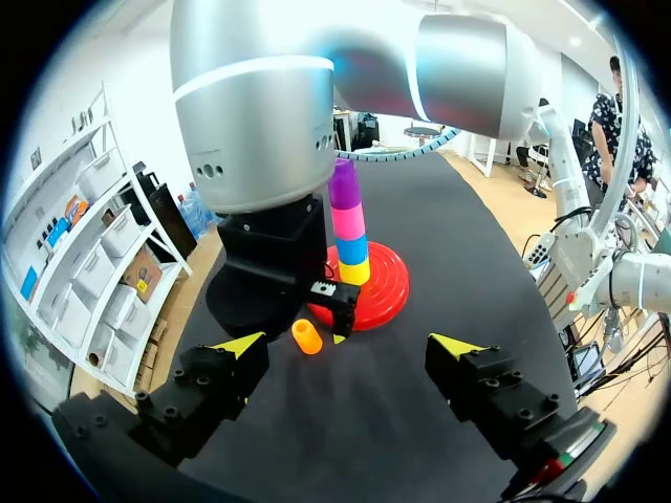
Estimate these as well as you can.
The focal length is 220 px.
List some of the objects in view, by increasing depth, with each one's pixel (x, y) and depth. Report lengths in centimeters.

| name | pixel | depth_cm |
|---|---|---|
| purple cup | [344, 188] | 23.2 |
| orange plastic cup | [305, 334] | 25.7 |
| red round plate | [386, 292] | 32.5 |
| plastic water bottle | [194, 220] | 174.5 |
| plastic water bottle | [210, 216] | 193.4 |

